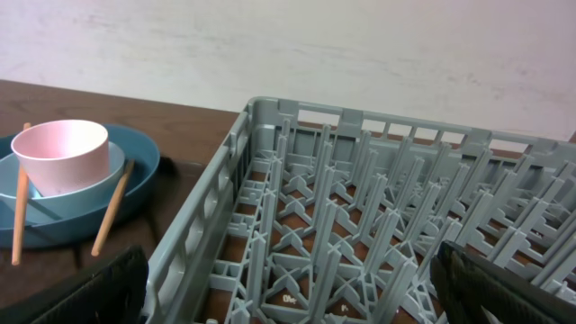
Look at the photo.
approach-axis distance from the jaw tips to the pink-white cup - 20.2 cm
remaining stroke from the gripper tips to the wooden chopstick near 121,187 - 17.5 cm
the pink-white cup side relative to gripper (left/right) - Left
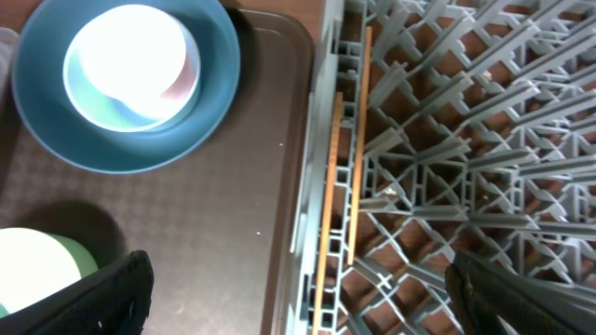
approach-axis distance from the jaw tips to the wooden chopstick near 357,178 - 18.5 cm
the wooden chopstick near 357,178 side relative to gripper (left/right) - Right
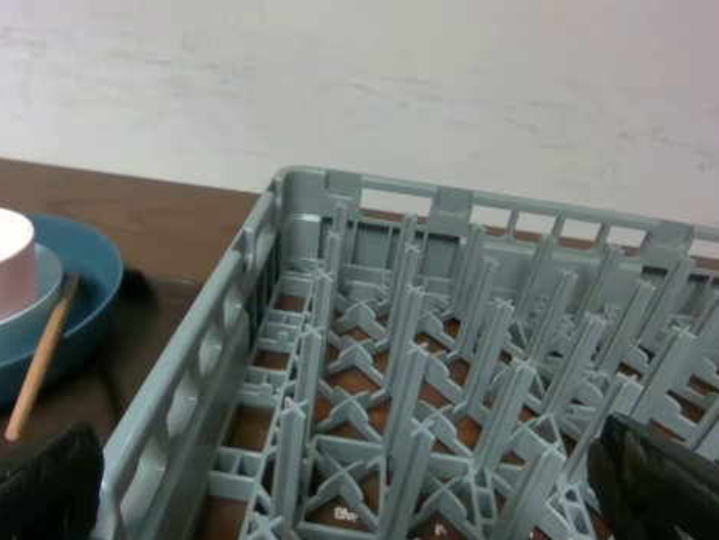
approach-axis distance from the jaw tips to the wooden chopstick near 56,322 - 17.5 cm
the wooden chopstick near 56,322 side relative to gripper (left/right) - Left
